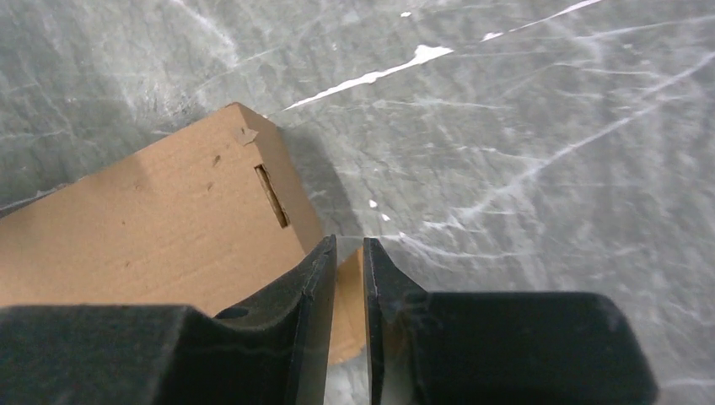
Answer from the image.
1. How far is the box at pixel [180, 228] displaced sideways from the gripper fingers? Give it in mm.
76 mm to the left.
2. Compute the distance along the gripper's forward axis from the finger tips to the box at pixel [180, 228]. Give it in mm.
13 mm.
